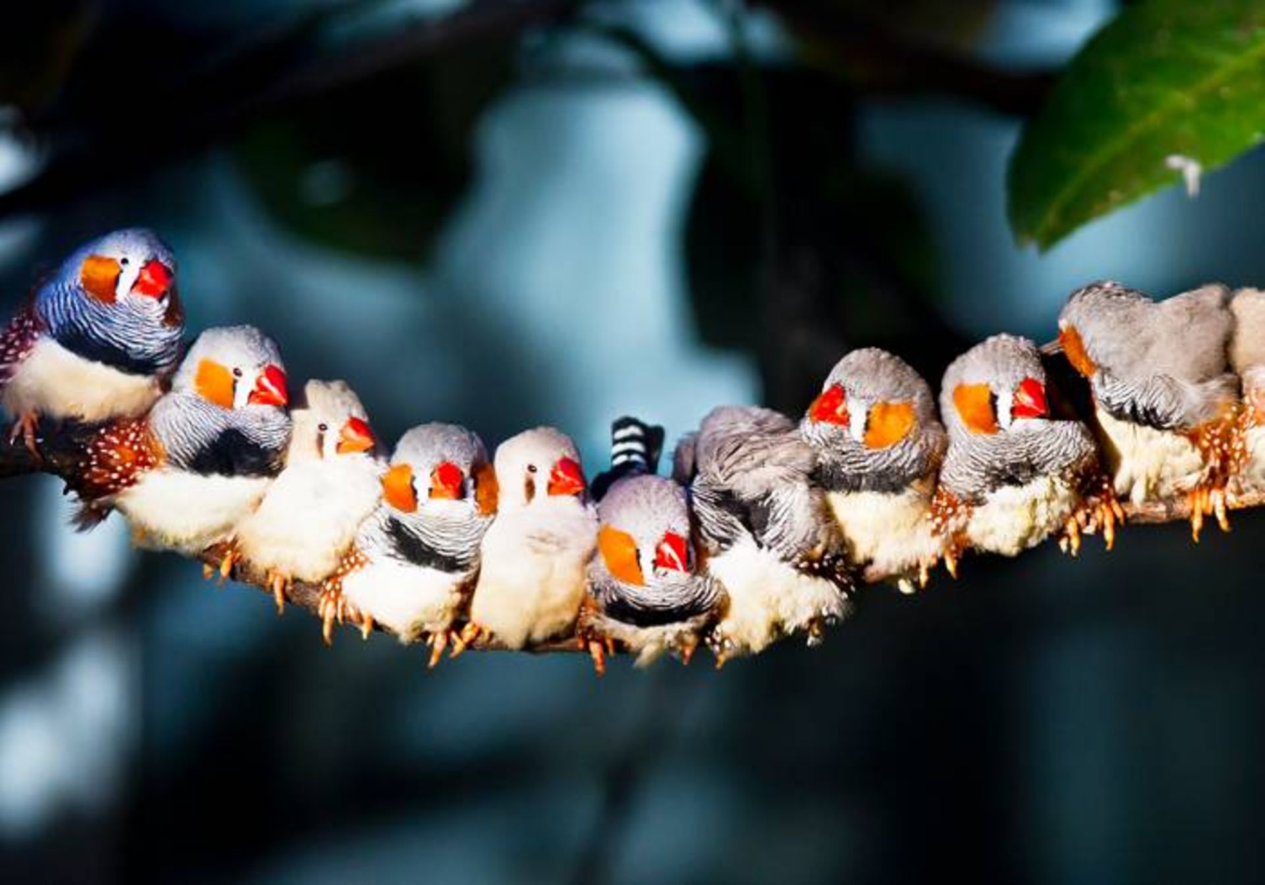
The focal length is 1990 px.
[request] Could you work out the distance between the spot at pixel column 1212, row 479 and the bird perched on branch at column 1157, row 391? Give it in centimetres. Round it.
[reply] 4 cm
[request] Which is closer to where the photo was taken from, the spot at pixel column 779, row 286 or the spot at pixel column 350, row 562?
[reply] The spot at pixel column 350, row 562
[request] i need the depth for the bird perched on branch at column 1157, row 391
Give it in centimetres. Round it.
[reply] 63 cm
[request] How long would a straight line from the spot at pixel column 779, row 286 to the spot at pixel column 1252, row 32 be? Give it in centimetres. Round it.
[reply] 29 cm
[request] From this vantage point, how far off is the spot at pixel column 1212, row 479? Give it in centimetres. Round it.
[reply] 65 cm
[request] What depth would a depth sensor at the camera report for the spot at pixel column 1252, row 32? Give it in centimetres. Round it.
[reply] 71 cm
